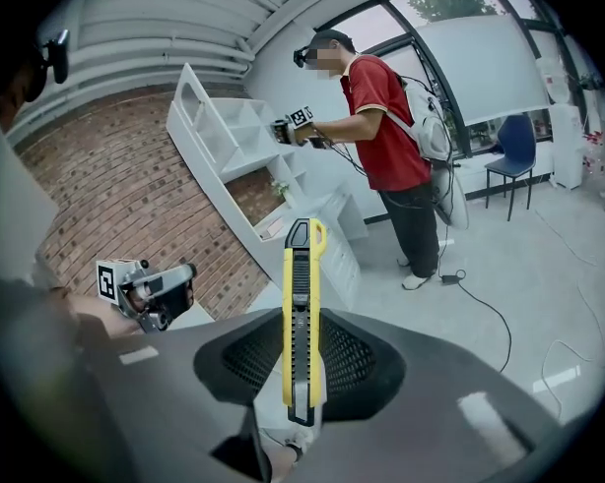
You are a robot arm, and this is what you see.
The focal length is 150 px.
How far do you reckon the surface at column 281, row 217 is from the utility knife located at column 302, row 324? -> 94.8 cm
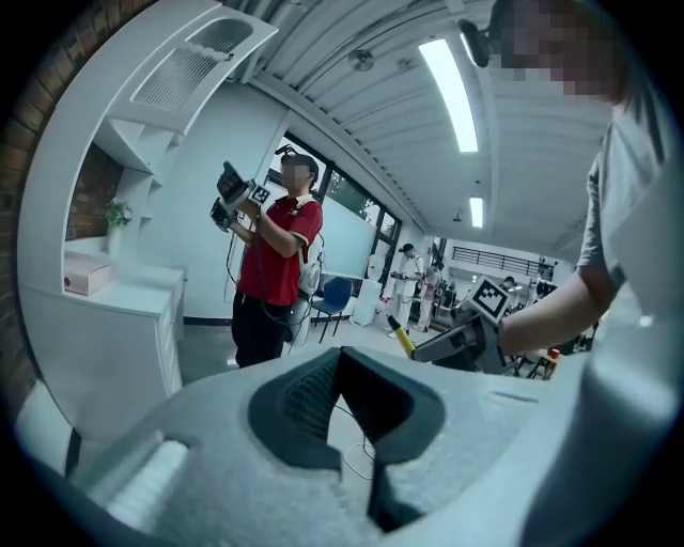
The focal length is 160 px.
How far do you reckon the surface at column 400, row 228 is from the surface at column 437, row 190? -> 156.3 cm
